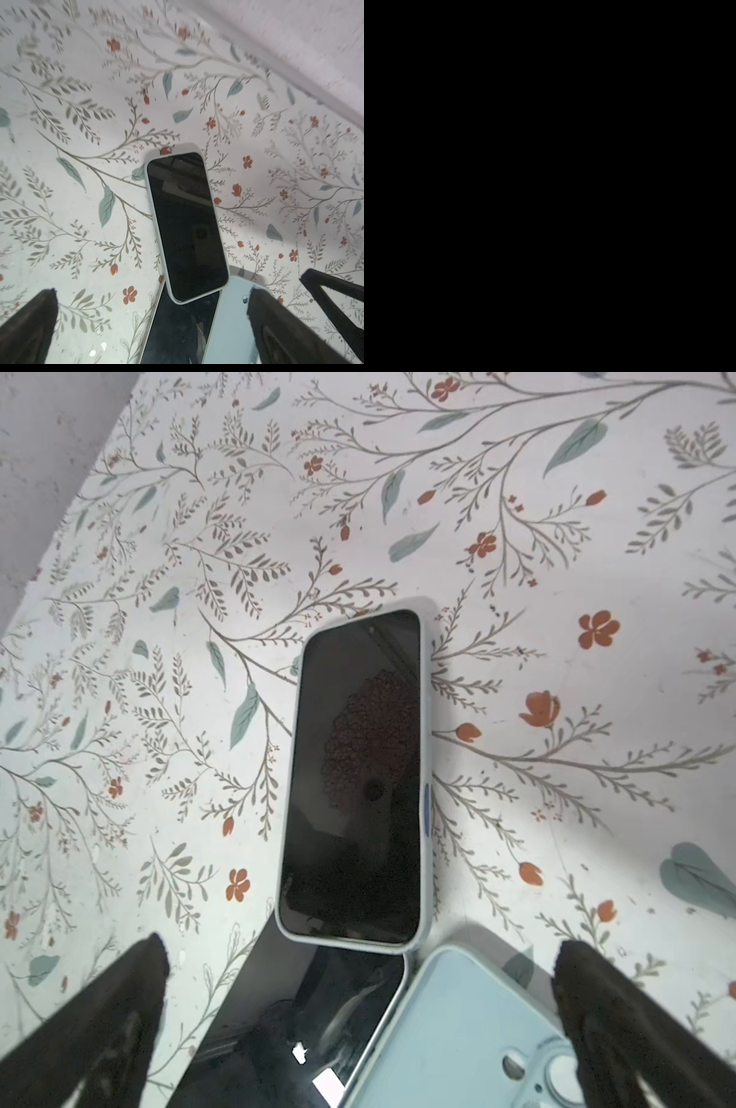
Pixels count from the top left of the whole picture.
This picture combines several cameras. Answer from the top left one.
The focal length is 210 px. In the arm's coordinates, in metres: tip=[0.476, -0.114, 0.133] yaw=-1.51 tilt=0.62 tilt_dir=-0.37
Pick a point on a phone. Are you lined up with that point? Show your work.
Phone: at (187, 224)
Going straight down, the gripper lands at: (115, 245)
Error right in the picture: about 0.079 m
Error up in the picture: about 0.020 m
Picture right, in the arm's axes = (cos(yaw), sin(yaw)) = (cos(-1.51), sin(-1.51)) = (0.061, -0.998)
Picture up, in the arm's axes = (-sin(yaw), cos(yaw)) = (0.998, 0.061)
Move = error right * picture right + error up * picture up = 0.079 * (0.061, -0.998) + 0.020 * (0.998, 0.061) = (0.025, -0.078) m
Target = tip + move = (0.476, -0.114) + (0.025, -0.078) = (0.501, -0.192) m
Distance to move = sqrt(0.025^2 + (-0.078)^2) = 0.082 m
Lined up (within 0.02 m)? 0.082 >= 0.02, so no
